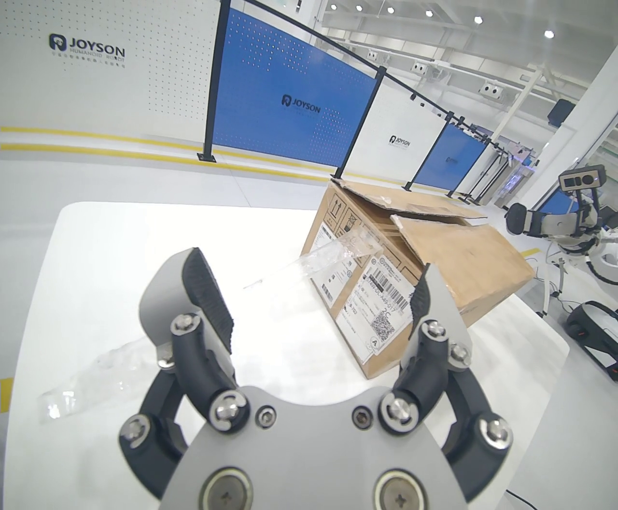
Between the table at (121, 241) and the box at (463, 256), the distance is 1.6 ft.
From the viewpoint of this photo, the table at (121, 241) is 1.1 ft away.
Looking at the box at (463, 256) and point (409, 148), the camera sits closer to the box at (463, 256).
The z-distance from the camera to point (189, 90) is 5.4 ft.
